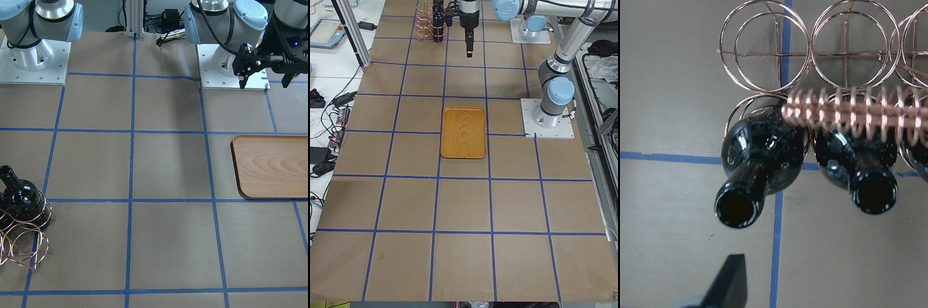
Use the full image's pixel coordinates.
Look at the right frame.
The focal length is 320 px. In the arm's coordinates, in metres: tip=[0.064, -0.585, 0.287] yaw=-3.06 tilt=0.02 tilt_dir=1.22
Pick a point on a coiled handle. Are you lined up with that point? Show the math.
Coiled handle: at (908, 114)
Where the gripper would land: (829, 158)
Error right in the image ≈ 0.030 m
Error up in the image ≈ 0.071 m
Image right, in the arm's axes = (cos(yaw), sin(yaw)) = (cos(-3.06), sin(-3.06)) = (-0.997, -0.082)
Image up, in the arm's axes = (-sin(yaw), cos(yaw)) = (0.082, -0.997)
Move = error right × image right + error up × image up = 0.030 × (-0.997, -0.082) + 0.071 × (0.082, -0.997) = (-0.024, -0.073) m
New position = tip + move = (0.064, -0.585) + (-0.024, -0.073) = (0.040, -0.658) m
Distance to move = √((-0.024)² + (-0.073)²) = 0.077 m
Lined up (within 0.02 m)? 0.077 ≥ 0.02, so no
